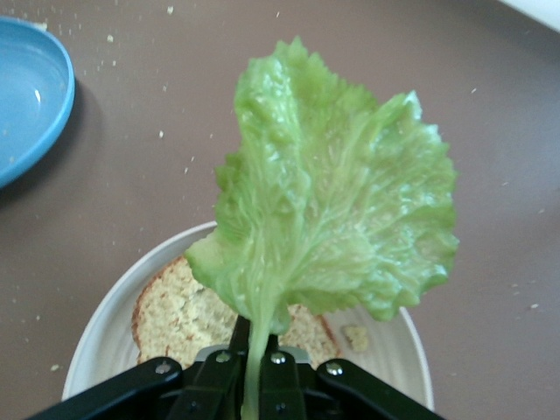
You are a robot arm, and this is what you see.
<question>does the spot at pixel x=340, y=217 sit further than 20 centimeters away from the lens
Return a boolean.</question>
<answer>false</answer>
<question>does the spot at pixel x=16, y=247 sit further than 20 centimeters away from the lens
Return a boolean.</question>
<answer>true</answer>
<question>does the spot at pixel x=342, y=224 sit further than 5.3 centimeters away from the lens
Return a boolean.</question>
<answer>true</answer>
